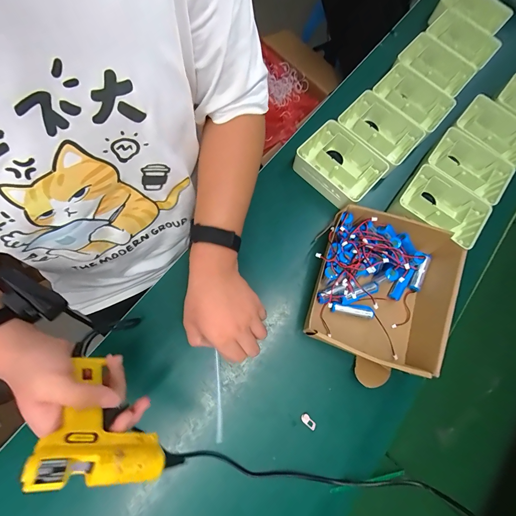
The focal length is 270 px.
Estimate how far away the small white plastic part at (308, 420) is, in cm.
41.0
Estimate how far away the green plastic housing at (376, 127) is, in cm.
53.7
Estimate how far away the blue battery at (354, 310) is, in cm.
44.7
